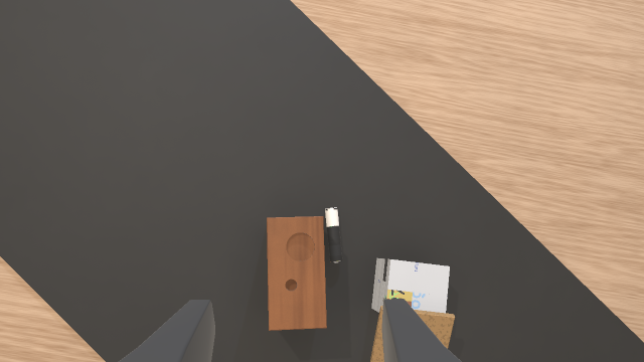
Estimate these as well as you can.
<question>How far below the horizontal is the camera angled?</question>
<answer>around 81°</answer>
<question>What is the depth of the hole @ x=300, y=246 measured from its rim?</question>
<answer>around 0.4 cm</answer>
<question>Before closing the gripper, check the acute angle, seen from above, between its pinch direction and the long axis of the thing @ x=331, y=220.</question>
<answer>around 85°</answer>
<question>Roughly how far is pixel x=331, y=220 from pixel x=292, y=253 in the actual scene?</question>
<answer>around 7.3 cm</answer>
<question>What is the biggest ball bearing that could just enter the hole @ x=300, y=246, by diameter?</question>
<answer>around 2.0 cm</answer>
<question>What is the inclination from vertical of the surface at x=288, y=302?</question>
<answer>around 90°</answer>
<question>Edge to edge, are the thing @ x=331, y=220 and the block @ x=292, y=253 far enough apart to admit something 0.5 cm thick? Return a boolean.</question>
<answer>true</answer>
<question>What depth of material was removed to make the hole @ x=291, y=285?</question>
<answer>around 0.8 cm</answer>
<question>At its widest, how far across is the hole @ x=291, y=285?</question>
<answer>around 0.8 cm</answer>
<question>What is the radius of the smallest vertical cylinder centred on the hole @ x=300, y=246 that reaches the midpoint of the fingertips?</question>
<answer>around 2.4 cm</answer>
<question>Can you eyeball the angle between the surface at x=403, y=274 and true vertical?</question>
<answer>around 90°</answer>
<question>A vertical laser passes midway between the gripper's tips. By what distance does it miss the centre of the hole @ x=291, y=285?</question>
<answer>around 0.8 cm</answer>
